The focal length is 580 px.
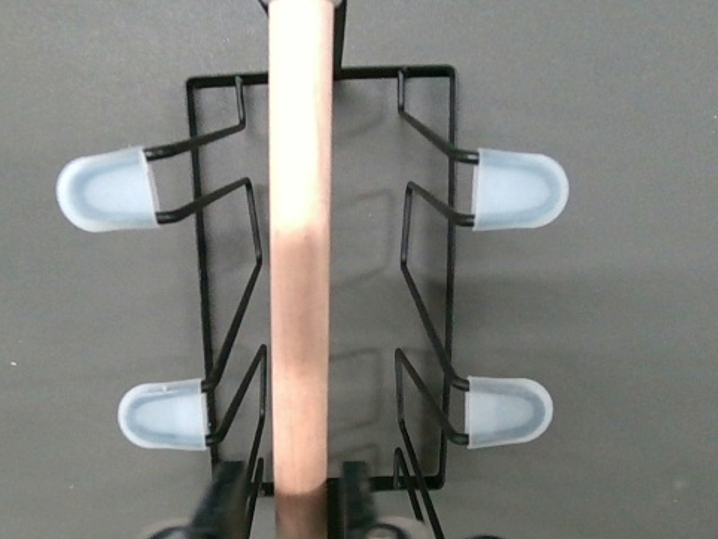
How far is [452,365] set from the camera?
1.033 ft

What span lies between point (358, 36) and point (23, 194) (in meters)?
0.188

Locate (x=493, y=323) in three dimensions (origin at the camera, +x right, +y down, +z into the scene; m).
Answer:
(0.072, 0.030, 0.314)

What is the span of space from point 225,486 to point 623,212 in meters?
0.251

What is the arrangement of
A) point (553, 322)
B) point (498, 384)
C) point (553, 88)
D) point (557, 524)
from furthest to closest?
1. point (557, 524)
2. point (553, 322)
3. point (553, 88)
4. point (498, 384)

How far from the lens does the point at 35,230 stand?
0.294 m

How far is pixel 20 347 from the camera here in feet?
0.999

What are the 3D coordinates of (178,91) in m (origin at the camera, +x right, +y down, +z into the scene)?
(-0.090, -0.088, 0.286)

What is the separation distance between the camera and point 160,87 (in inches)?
11.21

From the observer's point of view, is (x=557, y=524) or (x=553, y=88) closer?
(x=553, y=88)

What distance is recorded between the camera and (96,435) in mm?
315

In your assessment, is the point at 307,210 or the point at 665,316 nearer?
the point at 307,210

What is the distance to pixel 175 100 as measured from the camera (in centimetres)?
28.6

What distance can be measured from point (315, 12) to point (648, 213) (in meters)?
0.247

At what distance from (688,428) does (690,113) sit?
172 mm

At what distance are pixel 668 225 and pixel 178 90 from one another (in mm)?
260

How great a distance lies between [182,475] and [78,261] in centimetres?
13.4

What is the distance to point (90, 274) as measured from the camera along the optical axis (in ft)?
0.982

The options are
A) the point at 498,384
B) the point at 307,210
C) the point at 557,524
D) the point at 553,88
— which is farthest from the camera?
the point at 557,524

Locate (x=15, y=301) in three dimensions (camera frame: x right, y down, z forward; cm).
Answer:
(-18.5, 1.7, 30.0)

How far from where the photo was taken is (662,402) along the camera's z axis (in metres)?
0.327

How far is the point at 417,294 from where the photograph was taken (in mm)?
307

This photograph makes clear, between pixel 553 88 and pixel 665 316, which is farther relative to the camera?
pixel 665 316
